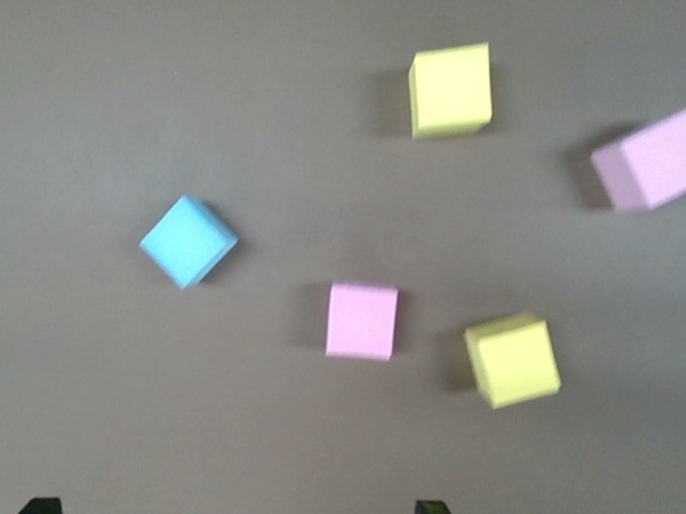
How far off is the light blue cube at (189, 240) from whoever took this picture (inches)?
21.8 in
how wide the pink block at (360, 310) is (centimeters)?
5.9 cm
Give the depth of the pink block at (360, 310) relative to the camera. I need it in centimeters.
54.5 cm
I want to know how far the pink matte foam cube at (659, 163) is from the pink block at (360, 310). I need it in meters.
0.277 m
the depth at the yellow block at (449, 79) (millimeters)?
504 mm
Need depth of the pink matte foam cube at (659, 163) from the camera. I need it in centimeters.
49.4 cm
